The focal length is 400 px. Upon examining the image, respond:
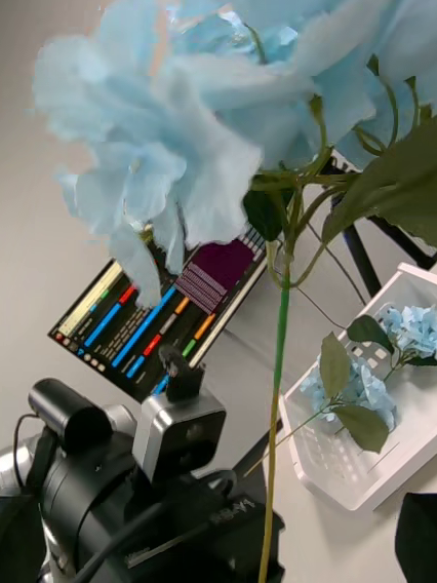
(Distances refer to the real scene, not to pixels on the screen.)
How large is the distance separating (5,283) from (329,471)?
6.895ft

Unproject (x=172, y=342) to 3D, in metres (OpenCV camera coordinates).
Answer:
(-0.219, 0.245, 1.930)

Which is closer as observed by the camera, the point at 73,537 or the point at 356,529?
the point at 73,537

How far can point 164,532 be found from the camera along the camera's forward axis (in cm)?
20.6

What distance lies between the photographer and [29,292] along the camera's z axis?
222.2 cm

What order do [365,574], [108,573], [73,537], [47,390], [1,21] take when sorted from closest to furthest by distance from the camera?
[108,573], [73,537], [47,390], [365,574], [1,21]

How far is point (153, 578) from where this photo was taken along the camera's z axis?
184 mm

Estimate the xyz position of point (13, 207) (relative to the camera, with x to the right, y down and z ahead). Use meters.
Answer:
(-1.124, -0.459, 2.198)

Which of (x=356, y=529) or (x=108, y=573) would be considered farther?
(x=356, y=529)

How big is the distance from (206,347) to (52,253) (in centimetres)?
101.4

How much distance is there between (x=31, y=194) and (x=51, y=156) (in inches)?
9.27

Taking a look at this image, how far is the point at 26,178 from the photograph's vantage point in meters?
2.20

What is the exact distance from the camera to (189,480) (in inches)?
9.57

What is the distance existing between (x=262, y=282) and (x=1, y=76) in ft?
5.96

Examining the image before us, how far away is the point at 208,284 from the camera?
2.02 meters

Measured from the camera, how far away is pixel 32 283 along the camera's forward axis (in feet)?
7.28

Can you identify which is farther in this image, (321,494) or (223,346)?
(223,346)

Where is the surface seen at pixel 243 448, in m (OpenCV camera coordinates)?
(0.165, 1.030, 2.614)

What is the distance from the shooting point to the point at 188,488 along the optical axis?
0.23 metres

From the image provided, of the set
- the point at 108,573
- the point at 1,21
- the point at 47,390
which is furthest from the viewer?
the point at 1,21

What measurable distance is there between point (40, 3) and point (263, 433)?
9.168ft

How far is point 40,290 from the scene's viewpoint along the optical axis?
7.293 ft

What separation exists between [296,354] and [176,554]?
91.15 inches
